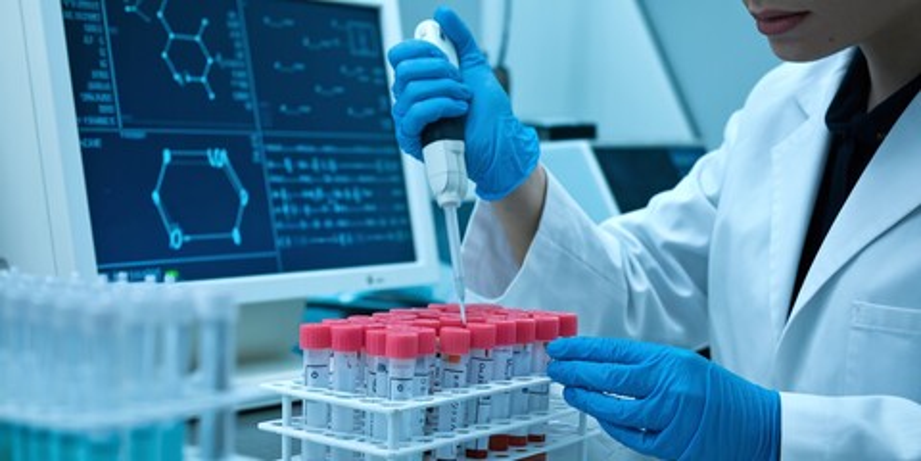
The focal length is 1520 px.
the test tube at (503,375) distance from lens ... 1.09 m
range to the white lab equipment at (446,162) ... 1.17 m
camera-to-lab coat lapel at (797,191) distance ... 1.42 m
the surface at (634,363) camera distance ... 1.16 m
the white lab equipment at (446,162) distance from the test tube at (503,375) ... 0.18 m
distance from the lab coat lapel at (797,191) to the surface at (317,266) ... 0.46 m
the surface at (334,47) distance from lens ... 1.51 m
